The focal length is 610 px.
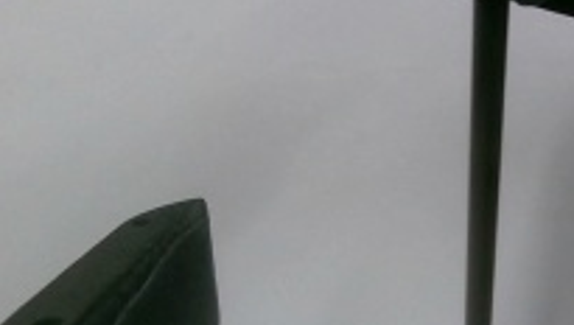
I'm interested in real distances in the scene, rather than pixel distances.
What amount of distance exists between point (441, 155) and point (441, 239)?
6.5 centimetres

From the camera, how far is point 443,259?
0.256m

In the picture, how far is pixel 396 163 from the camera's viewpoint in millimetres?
309

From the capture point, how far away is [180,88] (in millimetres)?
359

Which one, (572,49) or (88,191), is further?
(572,49)

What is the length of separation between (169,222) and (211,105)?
262 mm

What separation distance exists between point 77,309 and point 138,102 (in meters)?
0.286

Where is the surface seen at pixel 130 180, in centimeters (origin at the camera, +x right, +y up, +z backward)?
(-6.8, -0.9, -29.2)

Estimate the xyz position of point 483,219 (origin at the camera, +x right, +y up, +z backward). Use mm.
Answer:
(41, -12, -122)

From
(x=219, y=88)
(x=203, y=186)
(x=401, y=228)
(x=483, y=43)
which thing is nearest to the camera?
(x=483, y=43)

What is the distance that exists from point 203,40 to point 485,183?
12.28 inches

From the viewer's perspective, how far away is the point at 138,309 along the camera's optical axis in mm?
74

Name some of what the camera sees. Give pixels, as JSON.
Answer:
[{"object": "thin black stick", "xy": [485, 175]}]

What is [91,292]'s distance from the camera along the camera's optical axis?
71 millimetres

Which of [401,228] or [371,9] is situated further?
[371,9]

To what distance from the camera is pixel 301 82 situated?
369 millimetres

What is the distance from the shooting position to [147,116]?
33.5 cm

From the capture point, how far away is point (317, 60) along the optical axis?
39.4cm
